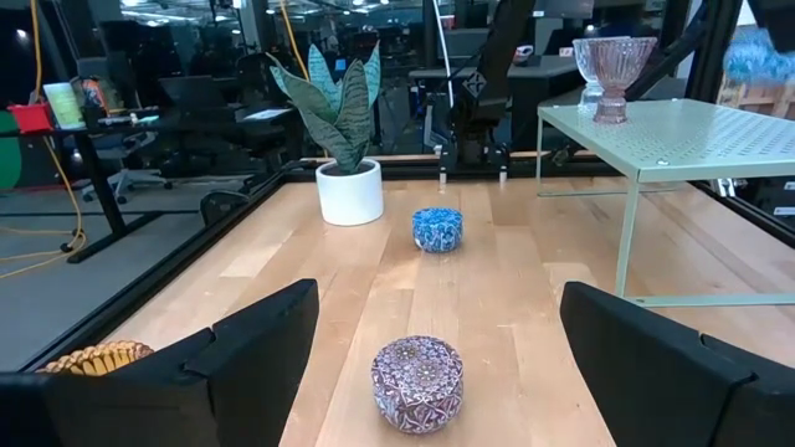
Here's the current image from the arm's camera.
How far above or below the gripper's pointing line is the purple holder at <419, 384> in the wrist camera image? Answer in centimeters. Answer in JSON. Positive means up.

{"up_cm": -13.0}

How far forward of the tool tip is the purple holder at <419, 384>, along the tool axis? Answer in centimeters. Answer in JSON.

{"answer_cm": 11.5}

